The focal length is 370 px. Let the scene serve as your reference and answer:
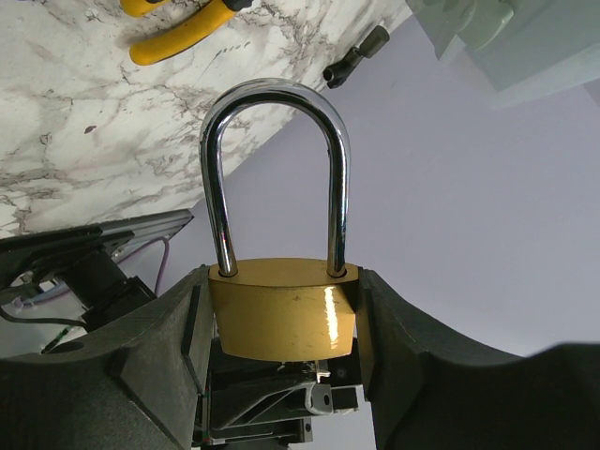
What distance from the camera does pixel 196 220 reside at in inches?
30.85

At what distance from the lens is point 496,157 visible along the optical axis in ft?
2.291

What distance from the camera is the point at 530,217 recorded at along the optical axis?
70.5 centimetres

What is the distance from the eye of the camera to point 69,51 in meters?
0.202

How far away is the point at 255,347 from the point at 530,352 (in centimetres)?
79.6

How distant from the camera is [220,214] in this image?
0.123m

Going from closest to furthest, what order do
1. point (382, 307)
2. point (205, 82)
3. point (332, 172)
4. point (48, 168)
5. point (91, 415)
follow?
point (91, 415), point (382, 307), point (332, 172), point (48, 168), point (205, 82)

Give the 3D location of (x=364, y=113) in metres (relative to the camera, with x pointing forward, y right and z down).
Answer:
(0.713, 0.119, -0.225)

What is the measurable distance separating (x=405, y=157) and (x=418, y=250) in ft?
0.615

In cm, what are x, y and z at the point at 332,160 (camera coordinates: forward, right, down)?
(11.7, 0.9, -2.2)

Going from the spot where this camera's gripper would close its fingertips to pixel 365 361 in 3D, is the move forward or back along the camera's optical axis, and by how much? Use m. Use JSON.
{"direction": "back", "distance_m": 0.029}

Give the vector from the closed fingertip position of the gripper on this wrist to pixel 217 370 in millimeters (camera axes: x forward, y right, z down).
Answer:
(70, -44, 66)

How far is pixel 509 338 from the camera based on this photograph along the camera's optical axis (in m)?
0.739

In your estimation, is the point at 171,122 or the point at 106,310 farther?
the point at 106,310

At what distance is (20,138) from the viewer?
0.760 feet

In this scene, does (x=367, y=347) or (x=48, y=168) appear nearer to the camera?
(x=367, y=347)

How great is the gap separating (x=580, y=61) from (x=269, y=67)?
291 mm

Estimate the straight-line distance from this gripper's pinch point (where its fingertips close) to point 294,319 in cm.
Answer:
2.4

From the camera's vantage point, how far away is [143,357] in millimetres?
75

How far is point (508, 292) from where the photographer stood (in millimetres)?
727

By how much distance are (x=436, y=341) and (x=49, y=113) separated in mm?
264

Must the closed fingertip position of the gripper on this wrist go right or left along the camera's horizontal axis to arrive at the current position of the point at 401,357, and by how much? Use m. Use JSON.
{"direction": "right", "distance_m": 0.027}

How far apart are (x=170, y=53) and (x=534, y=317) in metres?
0.792

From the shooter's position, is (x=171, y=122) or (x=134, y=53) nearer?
(x=134, y=53)

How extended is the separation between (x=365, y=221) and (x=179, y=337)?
662 millimetres

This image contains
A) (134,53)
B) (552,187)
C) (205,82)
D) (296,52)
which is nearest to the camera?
(134,53)

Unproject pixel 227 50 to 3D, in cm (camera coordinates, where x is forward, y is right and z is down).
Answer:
(32.0, -6.6, -15.7)
